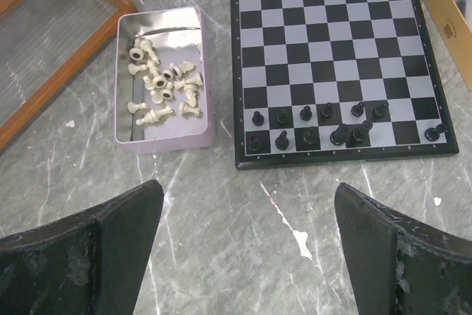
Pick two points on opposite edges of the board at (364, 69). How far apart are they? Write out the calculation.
Actual size ≈ 27.9 cm
Opposite edges: (233, 79), (436, 65)
Size in pixels = √((436 - 233)² + (79 - 65)²) = 203 px
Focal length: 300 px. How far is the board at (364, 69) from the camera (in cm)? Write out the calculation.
Distance = focal length × actual size / size in pixels = 300 × 27.9 / 203 = 41.2 cm
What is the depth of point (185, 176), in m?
0.39
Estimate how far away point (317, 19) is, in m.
0.43
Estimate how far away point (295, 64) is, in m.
0.41
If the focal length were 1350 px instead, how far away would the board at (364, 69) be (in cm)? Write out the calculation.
Distance = focal length × actual size / size in pixels = 1350 × 27.9 / 203 = 185.5 cm
